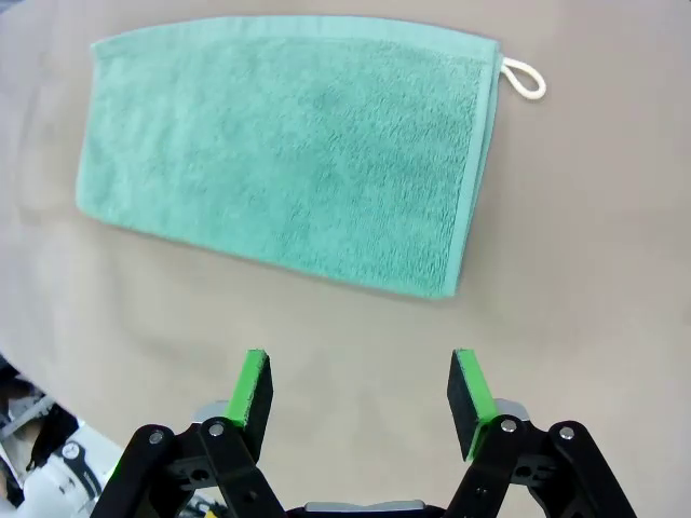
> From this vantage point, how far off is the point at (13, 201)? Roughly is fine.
385 mm
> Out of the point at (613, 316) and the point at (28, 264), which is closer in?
the point at (613, 316)
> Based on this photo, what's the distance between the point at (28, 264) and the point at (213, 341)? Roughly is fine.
328 mm
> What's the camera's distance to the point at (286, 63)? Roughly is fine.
245 mm
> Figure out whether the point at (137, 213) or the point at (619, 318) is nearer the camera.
the point at (619, 318)
